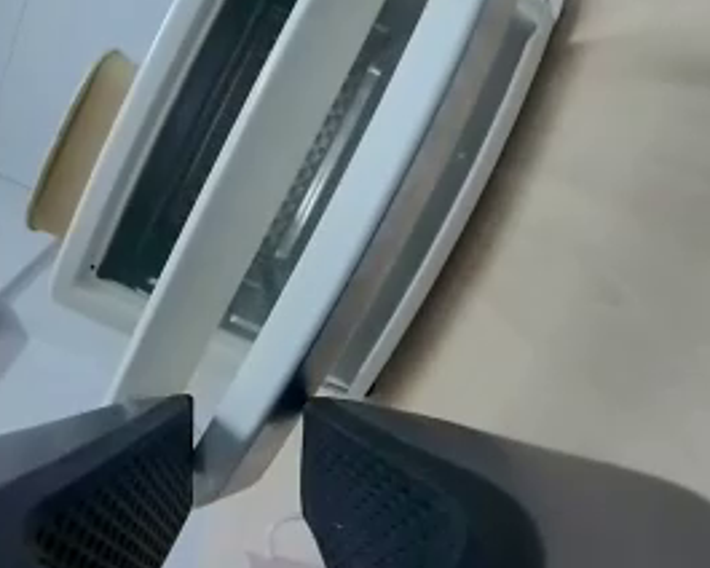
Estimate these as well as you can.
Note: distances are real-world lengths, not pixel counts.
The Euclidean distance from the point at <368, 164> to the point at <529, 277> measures 19.2cm.
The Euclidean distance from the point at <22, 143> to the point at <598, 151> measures 210.5cm.
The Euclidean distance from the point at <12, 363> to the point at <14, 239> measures 52.9cm.
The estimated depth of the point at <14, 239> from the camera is 124.2cm.
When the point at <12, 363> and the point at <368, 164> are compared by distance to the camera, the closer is the point at <368, 164>.
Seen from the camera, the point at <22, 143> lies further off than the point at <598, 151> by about 115.6cm.
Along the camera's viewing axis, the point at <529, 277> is 25.8cm out.
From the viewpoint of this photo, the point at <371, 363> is 31.8cm away.
